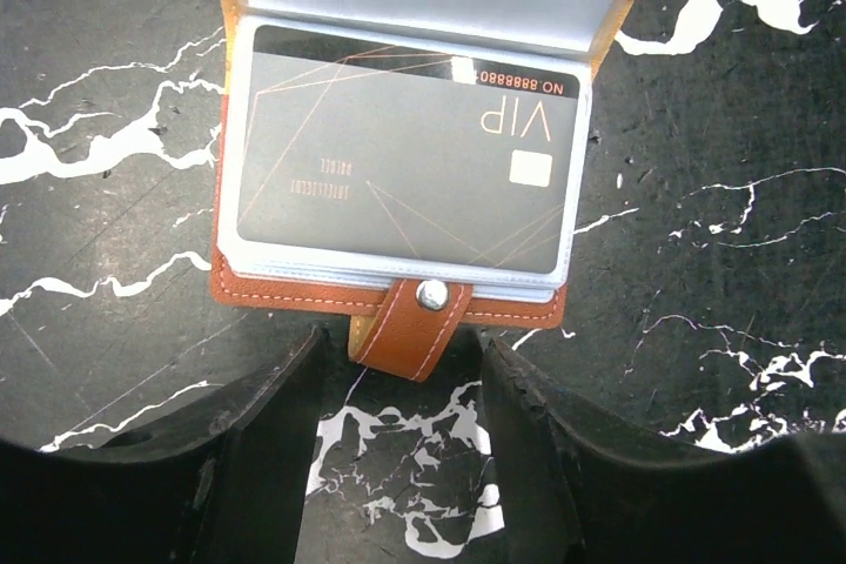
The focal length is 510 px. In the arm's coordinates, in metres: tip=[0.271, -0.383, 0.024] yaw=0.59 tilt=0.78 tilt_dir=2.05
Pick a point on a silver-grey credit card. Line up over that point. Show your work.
Silver-grey credit card: pixel (405, 165)
Going straight down, the gripper lands at: (401, 347)
Gap right in the picture ≈ 0.000 m
Gap up in the picture ≈ 0.050 m
Picture right, in the arm's axes = (cos(yaw), sin(yaw)) = (cos(0.59), sin(0.59)) = (0.831, 0.556)
Picture up, in the arm's axes = (-sin(yaw), cos(yaw)) = (-0.556, 0.831)
Move = gap right · picture right + gap up · picture up = 0.000 · (0.831, 0.556) + 0.050 · (-0.556, 0.831) = (-0.028, 0.042) m
Goal = tip + move = (0.271, -0.383) + (-0.028, 0.042) = (0.243, -0.341) m
Length of the move = √((-0.028)² + 0.042²) = 0.050 m
Lined up to begin with (within 0.02 m)? 0.050 ≥ 0.02, so no
